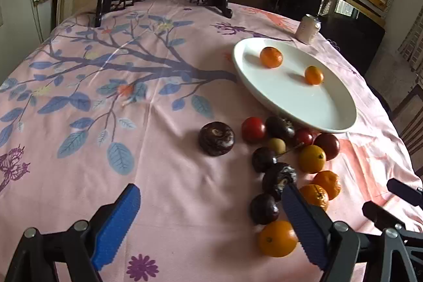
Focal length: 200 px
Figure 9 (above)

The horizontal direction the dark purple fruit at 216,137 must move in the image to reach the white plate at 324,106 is right.
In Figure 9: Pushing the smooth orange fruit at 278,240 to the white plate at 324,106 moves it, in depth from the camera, farther
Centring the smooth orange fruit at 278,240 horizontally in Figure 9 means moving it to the left.
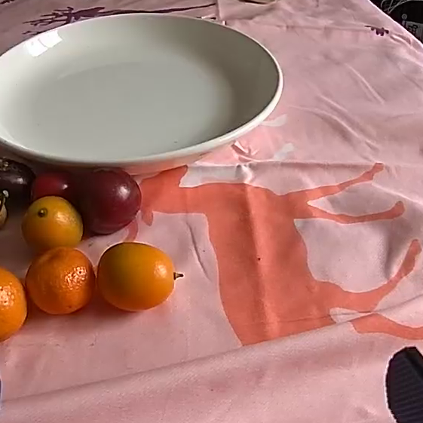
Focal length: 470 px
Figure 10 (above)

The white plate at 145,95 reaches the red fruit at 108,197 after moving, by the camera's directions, 0.008 metres to the left, 0.094 metres down and 0.121 metres back.
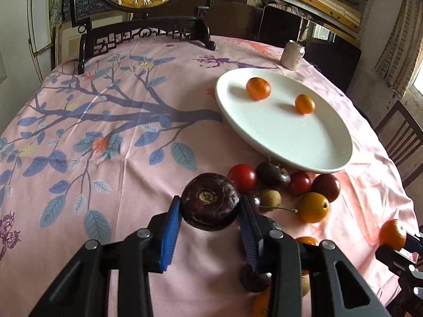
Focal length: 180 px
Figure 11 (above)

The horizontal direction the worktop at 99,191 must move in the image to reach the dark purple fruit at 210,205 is right.
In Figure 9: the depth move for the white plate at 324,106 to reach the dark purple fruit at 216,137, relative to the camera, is closer
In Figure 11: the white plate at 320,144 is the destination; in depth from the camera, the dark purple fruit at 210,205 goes farther
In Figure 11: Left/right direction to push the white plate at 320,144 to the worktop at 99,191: left.
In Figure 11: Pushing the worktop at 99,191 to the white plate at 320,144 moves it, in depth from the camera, farther
